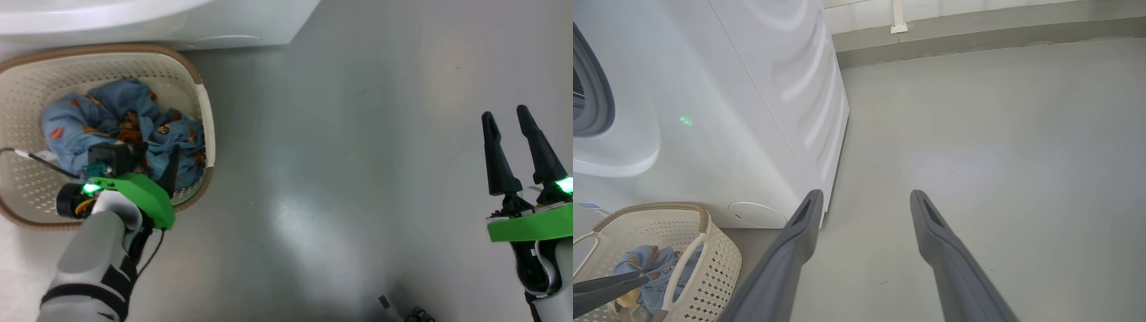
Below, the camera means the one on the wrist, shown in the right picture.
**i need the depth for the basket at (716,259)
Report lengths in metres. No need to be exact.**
0.35 metres

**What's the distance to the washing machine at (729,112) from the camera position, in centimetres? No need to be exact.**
23 centimetres

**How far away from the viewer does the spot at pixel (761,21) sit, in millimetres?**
266 millimetres

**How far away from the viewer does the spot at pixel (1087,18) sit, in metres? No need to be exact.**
0.70 metres

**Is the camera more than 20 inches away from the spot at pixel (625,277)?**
no

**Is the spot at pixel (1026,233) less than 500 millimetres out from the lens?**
yes

